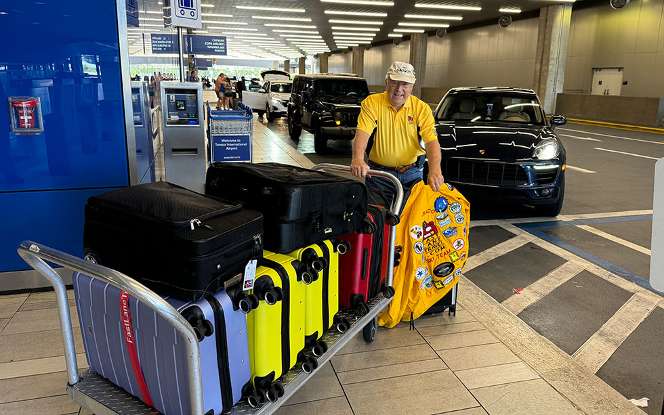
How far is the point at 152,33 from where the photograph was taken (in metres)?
6.64

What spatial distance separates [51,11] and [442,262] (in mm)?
3433

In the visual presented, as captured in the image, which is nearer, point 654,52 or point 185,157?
point 185,157

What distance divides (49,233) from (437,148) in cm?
319

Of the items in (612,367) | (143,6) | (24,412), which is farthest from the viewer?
(143,6)

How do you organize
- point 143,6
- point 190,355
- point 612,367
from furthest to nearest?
point 143,6, point 612,367, point 190,355

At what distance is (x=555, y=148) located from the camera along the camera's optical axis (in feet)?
20.4

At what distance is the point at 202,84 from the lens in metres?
6.63

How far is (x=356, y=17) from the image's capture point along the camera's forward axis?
25812 millimetres

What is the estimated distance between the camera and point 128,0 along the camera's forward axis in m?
4.09

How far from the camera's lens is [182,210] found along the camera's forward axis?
2043mm

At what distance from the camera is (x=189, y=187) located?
6.72 meters

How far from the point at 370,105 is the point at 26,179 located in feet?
9.10

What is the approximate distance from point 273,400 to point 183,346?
550 millimetres

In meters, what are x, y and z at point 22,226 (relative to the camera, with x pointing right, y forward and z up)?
(-2.50, 3.87, -0.15)

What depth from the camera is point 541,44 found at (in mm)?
23609

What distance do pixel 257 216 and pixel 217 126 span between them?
19.2ft

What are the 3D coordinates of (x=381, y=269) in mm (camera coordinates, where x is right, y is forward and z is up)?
(323, 3150, -410)

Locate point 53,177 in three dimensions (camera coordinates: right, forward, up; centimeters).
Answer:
(-224, 385, 25)

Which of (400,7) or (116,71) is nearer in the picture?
(116,71)

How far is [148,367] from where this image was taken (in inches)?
78.3

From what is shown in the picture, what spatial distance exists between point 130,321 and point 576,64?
93.5 feet

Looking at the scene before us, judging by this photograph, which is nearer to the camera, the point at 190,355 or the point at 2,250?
the point at 190,355
